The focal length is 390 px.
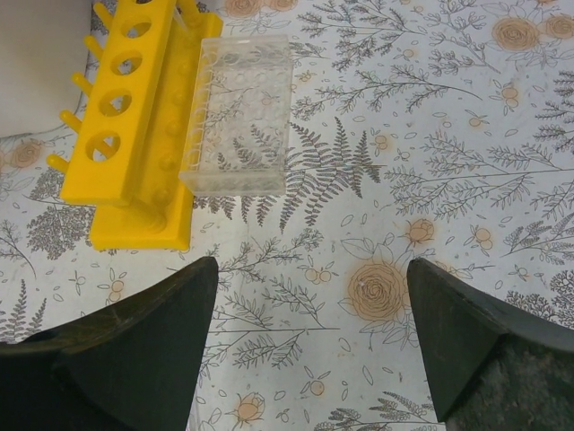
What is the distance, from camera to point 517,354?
0.067 m

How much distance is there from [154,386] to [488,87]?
0.339 m

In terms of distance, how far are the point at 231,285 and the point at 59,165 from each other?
14.0cm

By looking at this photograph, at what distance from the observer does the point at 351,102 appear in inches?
13.19

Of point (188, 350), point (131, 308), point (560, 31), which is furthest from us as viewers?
point (560, 31)

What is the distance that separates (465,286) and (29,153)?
0.395 meters

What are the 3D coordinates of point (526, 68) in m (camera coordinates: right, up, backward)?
(0.208, 0.127, -0.320)

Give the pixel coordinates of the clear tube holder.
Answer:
(239, 117)

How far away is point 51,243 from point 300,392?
23.6 centimetres

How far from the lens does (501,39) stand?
335mm

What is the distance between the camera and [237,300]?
0.288 meters

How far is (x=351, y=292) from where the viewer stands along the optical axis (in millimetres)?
277

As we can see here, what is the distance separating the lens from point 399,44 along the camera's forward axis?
350mm

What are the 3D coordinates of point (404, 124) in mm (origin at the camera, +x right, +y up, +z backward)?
(99, 76, -319)

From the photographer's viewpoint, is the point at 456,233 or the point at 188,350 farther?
the point at 456,233

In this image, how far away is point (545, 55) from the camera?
32.2 centimetres

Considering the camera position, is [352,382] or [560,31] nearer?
[352,382]

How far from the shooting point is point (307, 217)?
0.303 metres
